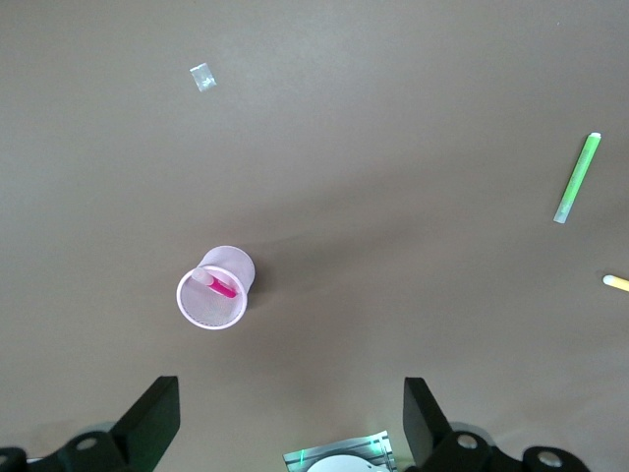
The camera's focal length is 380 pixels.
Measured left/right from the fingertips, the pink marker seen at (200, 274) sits 14 centimetres left.
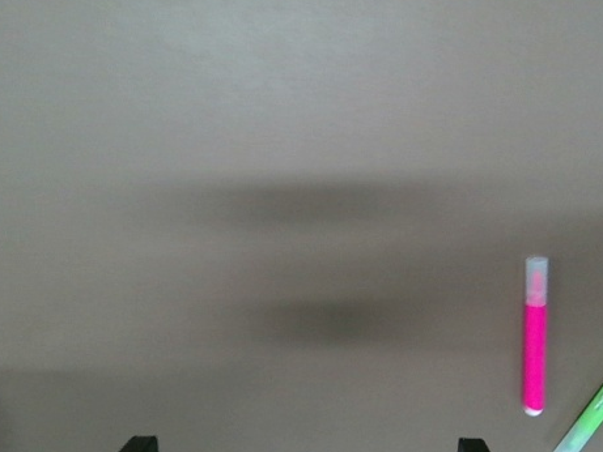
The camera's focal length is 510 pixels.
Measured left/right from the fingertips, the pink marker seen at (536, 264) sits 16 centimetres right.
